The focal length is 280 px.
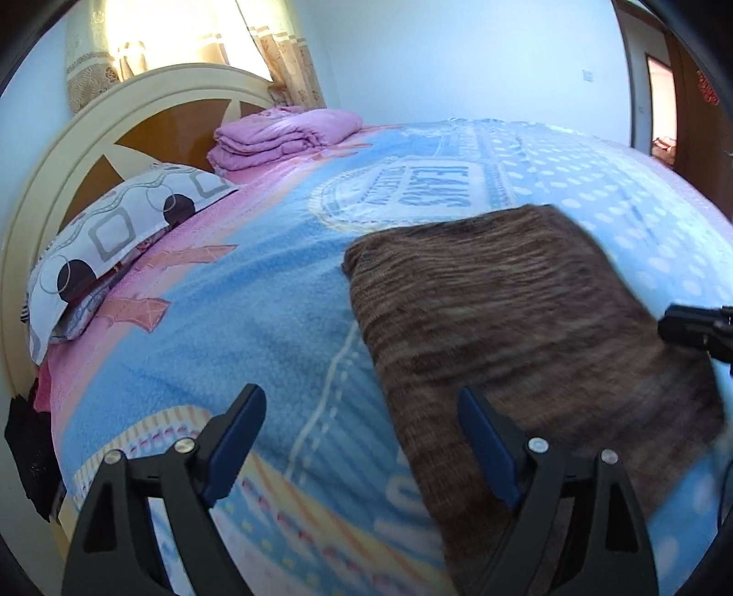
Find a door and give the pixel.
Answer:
(664, 96)

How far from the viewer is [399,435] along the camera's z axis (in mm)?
114

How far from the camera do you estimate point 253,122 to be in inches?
33.00

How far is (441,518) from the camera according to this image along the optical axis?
0.084 meters

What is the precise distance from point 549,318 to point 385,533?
142mm

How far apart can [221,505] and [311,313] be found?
150mm

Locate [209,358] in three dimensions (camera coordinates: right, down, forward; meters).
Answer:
(-0.114, 0.035, 0.193)

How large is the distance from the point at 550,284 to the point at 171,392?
0.278 m

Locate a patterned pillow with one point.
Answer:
(106,257)

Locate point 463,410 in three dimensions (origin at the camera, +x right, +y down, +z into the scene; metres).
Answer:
(0.040, 0.037, 0.098)

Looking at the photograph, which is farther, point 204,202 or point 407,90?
point 407,90

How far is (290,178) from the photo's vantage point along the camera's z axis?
542mm

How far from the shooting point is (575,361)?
0.113 metres

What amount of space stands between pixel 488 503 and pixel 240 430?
0.312 ft

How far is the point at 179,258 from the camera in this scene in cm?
35.9

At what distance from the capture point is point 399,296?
158 millimetres

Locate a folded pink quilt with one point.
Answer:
(280, 133)

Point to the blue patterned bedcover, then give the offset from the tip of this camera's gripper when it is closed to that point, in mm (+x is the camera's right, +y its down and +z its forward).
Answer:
(257, 298), offset (-90, -47, 109)

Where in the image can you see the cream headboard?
(55, 184)

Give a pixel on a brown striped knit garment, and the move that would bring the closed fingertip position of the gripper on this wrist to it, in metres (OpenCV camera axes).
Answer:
[527, 321], offset (0.094, -0.030, 0.004)

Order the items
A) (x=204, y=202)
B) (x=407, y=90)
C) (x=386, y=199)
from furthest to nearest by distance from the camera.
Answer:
(x=407, y=90)
(x=204, y=202)
(x=386, y=199)

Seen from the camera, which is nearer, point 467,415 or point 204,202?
point 467,415

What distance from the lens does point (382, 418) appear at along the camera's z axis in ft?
0.465
